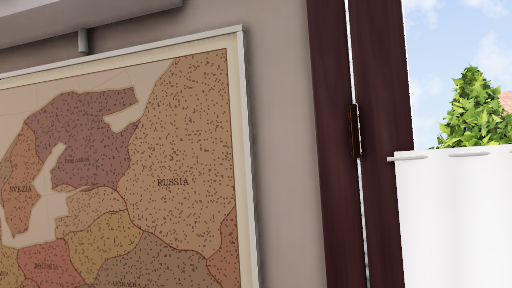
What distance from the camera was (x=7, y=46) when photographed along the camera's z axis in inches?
33.87

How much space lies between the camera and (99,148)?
763 millimetres

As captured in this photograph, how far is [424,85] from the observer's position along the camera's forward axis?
39.072 meters

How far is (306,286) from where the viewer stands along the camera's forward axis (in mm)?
618

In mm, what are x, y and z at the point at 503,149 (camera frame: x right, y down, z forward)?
(321, 7, 487)

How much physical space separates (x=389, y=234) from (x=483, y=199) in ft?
0.429

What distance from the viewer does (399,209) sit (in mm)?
534

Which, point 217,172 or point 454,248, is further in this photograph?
point 217,172

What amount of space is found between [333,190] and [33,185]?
657 millimetres

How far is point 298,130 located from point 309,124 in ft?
0.069

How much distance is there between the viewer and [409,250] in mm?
530

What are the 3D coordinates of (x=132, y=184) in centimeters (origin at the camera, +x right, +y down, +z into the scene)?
(-24.1, 7.9, 73.2)

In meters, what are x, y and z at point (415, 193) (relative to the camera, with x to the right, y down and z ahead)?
(0.224, 0.070, 0.528)

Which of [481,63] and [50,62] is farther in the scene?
[481,63]

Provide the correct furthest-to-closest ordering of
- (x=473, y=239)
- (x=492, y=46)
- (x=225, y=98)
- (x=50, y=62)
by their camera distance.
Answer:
(x=492, y=46)
(x=50, y=62)
(x=225, y=98)
(x=473, y=239)

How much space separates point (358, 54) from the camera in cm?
56.4

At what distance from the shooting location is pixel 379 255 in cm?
54.7

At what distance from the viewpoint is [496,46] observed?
3687.2 cm

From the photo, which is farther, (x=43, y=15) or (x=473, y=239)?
(x=43, y=15)

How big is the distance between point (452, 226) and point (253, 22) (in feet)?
1.479

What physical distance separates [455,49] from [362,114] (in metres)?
43.689

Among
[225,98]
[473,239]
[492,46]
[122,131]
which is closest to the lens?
[473,239]

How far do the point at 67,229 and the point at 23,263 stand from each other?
0.152 meters
